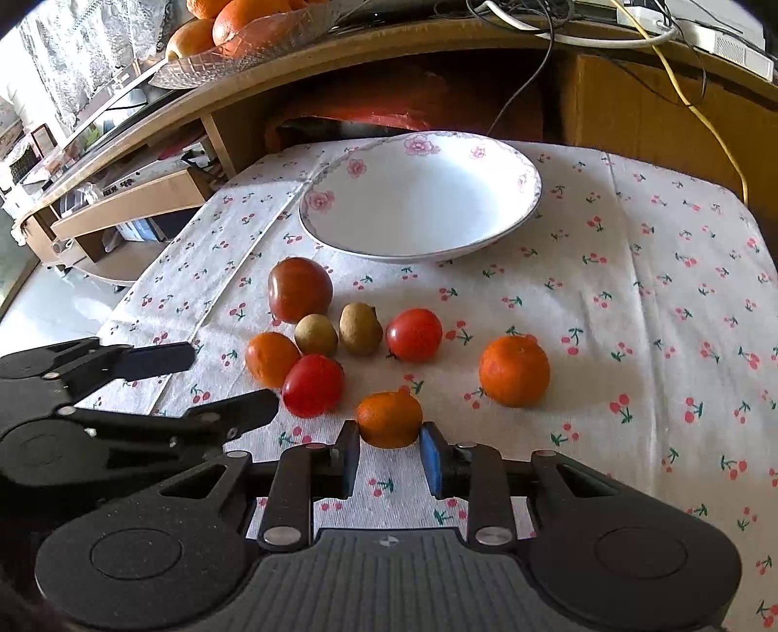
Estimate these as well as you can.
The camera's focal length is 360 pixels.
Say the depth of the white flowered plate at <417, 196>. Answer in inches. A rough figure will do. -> Around 11 inches
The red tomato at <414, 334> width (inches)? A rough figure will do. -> Around 1 inch
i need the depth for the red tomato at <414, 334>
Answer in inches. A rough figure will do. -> Around 7 inches
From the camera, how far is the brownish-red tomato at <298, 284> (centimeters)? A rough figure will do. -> Around 21 centimeters
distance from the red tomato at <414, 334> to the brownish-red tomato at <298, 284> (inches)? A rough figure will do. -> Around 3 inches
